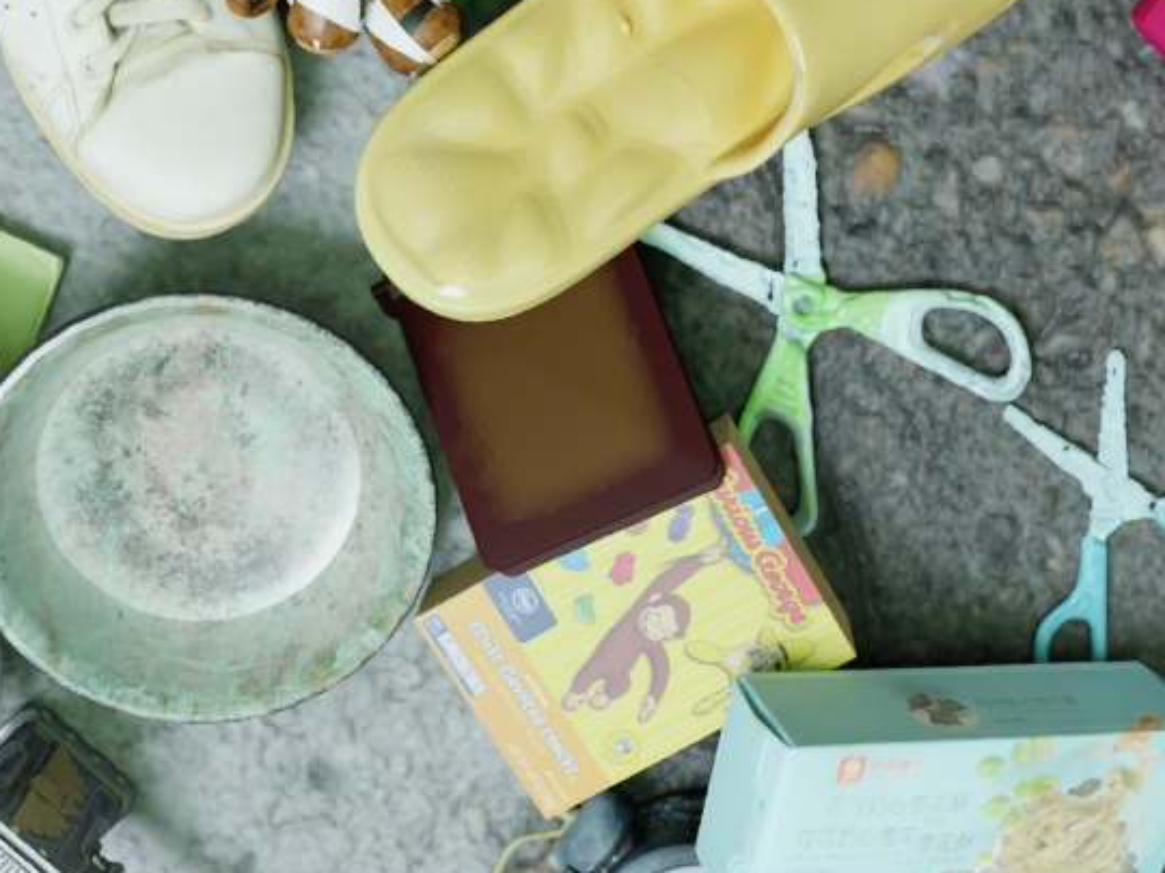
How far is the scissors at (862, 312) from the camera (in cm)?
69.5
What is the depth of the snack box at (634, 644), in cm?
70.2
